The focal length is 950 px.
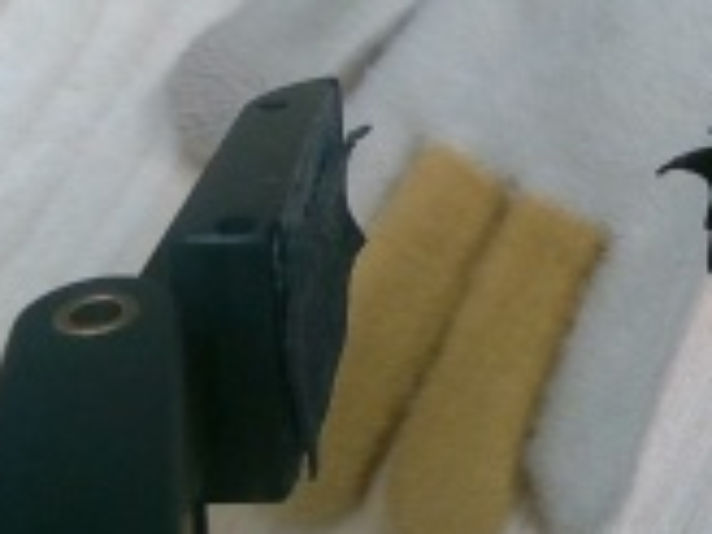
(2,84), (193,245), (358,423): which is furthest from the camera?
(2,84)

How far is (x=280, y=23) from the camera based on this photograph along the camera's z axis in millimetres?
172

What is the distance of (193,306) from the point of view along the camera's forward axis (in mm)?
82

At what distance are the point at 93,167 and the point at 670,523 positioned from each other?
0.399 ft

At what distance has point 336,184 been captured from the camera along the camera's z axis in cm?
10.4

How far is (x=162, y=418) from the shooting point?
67mm

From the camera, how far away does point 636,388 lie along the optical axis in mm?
165

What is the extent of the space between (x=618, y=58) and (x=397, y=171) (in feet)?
0.15

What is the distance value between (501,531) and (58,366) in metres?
0.11

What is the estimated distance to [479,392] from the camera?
0.519 feet

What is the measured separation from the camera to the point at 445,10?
0.18 m

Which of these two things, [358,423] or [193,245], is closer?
[193,245]

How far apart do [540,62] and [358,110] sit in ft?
0.11

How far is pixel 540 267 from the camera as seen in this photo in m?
0.16

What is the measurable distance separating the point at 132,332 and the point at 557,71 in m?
0.11

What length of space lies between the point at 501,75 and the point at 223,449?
106 mm

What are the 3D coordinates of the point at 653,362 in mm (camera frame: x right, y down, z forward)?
(53, 17, 166)

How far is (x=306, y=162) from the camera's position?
0.09m

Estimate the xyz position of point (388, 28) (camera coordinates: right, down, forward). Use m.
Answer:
(0.007, -0.047, 0.182)

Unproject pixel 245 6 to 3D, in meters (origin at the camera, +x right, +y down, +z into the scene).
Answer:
(-0.020, -0.048, 0.173)

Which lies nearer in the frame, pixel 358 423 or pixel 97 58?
pixel 358 423

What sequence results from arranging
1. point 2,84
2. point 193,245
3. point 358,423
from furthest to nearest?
point 2,84, point 358,423, point 193,245
